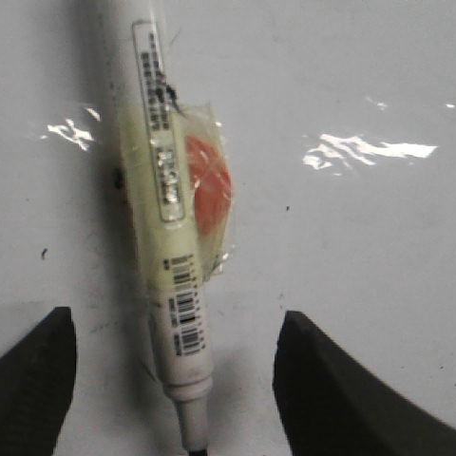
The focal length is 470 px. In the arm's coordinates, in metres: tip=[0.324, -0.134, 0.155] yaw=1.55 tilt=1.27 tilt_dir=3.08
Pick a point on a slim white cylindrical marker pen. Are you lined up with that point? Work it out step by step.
Slim white cylindrical marker pen: pixel (151, 135)
Going straight down, the gripper lands at: (178, 342)
Gap right in the picture ≈ -0.013 m
Gap up in the picture ≈ 0.024 m
Picture right, in the arm's axes = (cos(yaw), sin(yaw)) = (cos(1.55), sin(1.55)) = (0.021, 1.000)
Picture up, in the arm's axes = (-sin(yaw), cos(yaw)) = (-1.000, 0.021)
Move = gap right * picture right + gap up * picture up = -0.013 * (0.021, 1.000) + 0.024 * (-1.000, 0.021) = (-0.024, -0.012) m
New position = tip + move = (0.324, -0.134) + (-0.024, -0.012) = (0.300, -0.146) m
Distance to move = sqrt((-0.024)^2 + (-0.012)^2) = 0.027 m
Lined up (within 0.02 m)? 0.027 >= 0.02, so no
